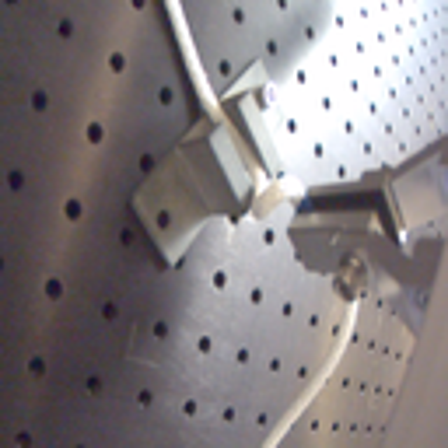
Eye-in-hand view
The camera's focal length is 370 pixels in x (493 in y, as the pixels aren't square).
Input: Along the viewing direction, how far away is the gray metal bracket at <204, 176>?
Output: 155 millimeters
